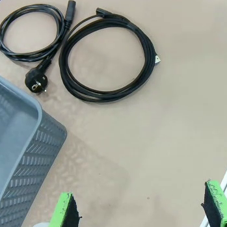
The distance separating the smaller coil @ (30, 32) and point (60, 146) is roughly 10 inches.
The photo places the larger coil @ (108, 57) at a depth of 16 inches.
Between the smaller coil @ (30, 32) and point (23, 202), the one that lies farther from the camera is the smaller coil @ (30, 32).
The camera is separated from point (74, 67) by 16 inches.
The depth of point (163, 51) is 16 inches.
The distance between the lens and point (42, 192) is 15 inches.
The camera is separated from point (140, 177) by 14 inches.
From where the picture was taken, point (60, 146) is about 15 inches away.
